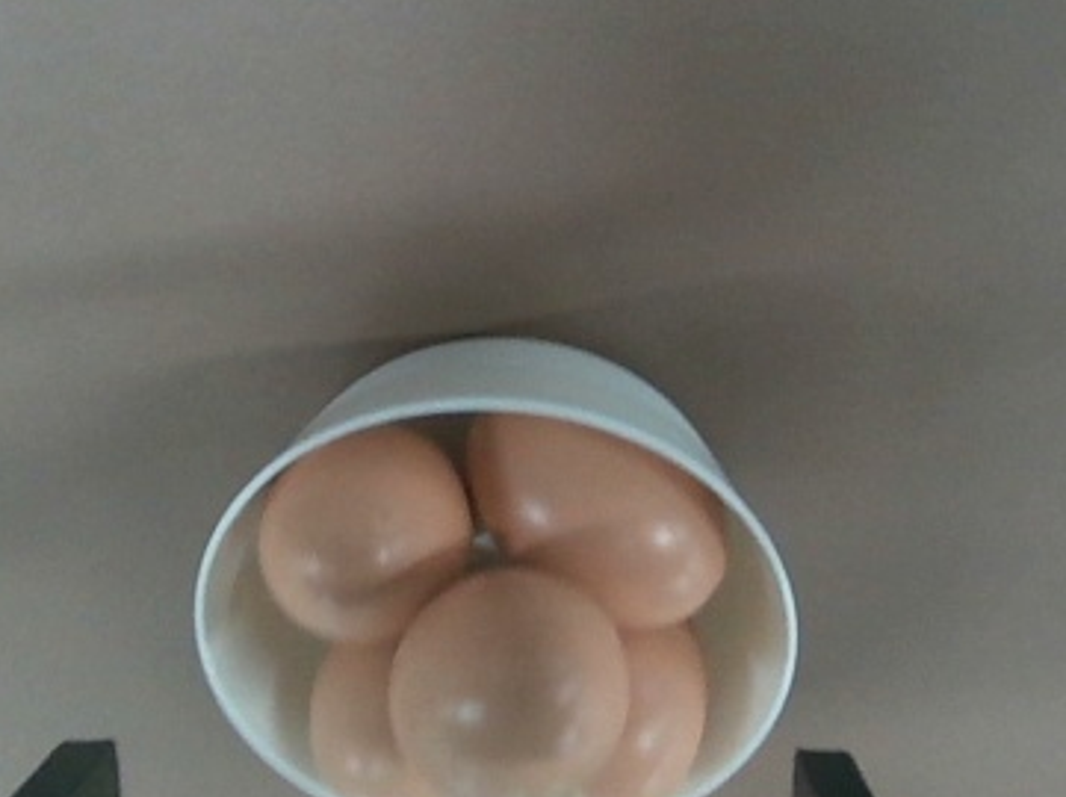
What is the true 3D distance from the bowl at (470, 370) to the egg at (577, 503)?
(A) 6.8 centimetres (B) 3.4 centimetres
B
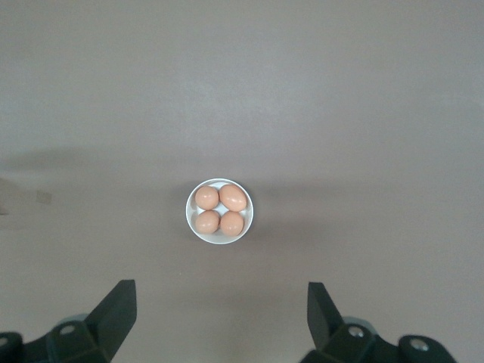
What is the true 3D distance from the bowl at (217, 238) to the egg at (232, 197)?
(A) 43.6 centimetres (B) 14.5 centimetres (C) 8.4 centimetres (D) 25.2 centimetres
C
